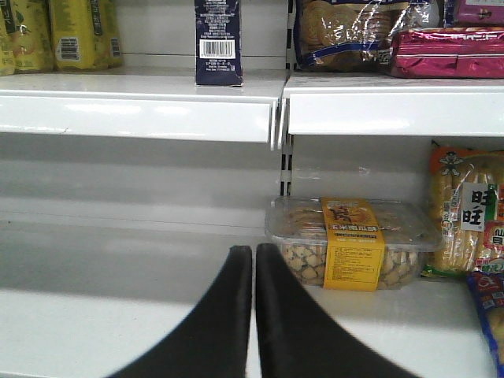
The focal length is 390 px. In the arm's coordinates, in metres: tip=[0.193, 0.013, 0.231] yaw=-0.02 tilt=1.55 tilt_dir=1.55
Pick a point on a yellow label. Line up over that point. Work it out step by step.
Yellow label: at (350, 245)
Spot straight below the gripper: below the image
Error right in the image ≈ 0.137 m
Error up in the image ≈ 0.339 m
Image right, in the arm's axes = (cos(yaw), sin(yaw)) = (cos(-0.02), sin(-0.02)) = (1.000, -0.020)
Image up, in the arm's axes = (-sin(yaw), cos(yaw)) = (0.020, 1.000)
Move = error right * image right + error up * image up = 0.137 * (1.000, -0.020) + 0.339 * (0.020, 1.000) = (0.144, 0.336) m
New position = tip + move = (0.193, 0.013) + (0.144, 0.336) = (0.337, 0.349) m
Distance to move = sqrt(0.144^2 + 0.336^2) = 0.366 m
Lined up to begin with (within 0.02 m)? 0.366 >= 0.02, so no
